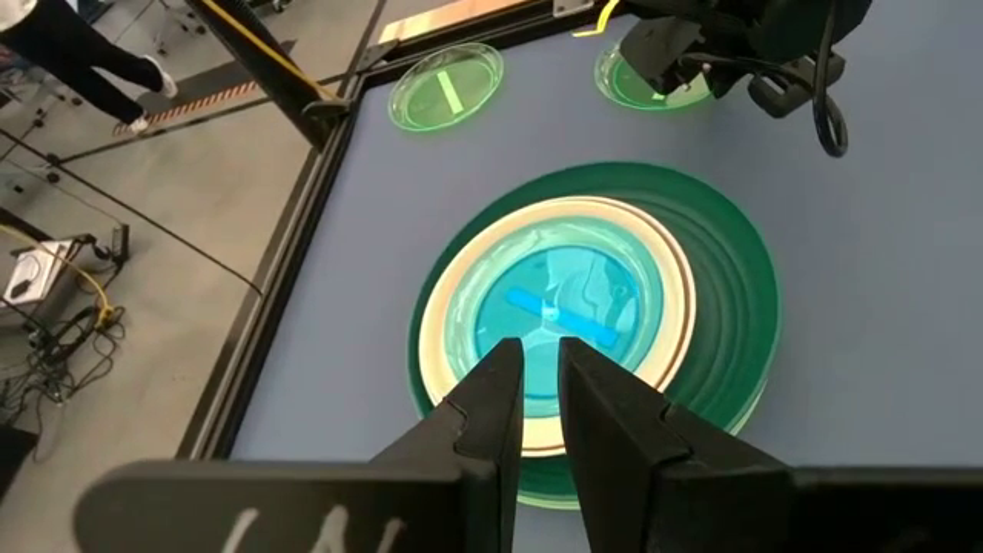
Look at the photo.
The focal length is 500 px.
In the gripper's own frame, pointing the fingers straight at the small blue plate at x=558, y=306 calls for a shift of 1.3 in right and 3.2 in down.
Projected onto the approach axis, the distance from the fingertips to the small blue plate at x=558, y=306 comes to 9.1 in.
